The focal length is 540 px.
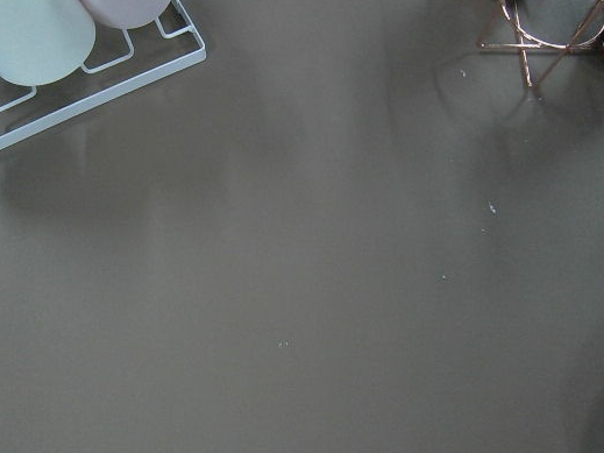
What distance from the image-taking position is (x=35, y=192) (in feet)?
1.399

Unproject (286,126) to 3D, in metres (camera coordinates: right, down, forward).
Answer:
(-0.013, -0.084, 0.460)

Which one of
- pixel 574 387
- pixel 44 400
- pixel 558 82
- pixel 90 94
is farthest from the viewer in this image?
pixel 558 82

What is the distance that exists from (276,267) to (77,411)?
17.8 cm

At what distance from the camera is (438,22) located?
1.656ft

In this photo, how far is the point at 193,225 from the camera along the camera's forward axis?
42.5 centimetres

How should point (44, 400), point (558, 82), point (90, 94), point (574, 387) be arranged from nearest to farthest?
point (44, 400) → point (574, 387) → point (90, 94) → point (558, 82)

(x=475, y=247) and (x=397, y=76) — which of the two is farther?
(x=397, y=76)

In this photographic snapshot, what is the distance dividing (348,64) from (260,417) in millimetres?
305

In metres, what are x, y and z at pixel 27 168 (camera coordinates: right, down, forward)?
(-0.223, -0.047, 0.433)

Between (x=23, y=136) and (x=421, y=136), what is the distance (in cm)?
33.0

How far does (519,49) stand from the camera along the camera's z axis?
1.640 feet

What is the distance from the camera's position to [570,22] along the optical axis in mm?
514

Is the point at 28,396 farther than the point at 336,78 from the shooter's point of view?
No

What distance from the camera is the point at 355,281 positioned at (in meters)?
0.418

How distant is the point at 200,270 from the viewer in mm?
413

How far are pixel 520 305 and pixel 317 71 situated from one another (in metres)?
0.256

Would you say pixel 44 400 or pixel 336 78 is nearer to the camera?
pixel 44 400

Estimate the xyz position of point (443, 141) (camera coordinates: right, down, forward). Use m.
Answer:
(0.119, -0.071, 0.464)

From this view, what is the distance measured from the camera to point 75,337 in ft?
1.280

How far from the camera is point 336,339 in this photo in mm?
402

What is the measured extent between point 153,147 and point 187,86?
64 millimetres

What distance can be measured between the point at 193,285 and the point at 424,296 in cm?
17.7
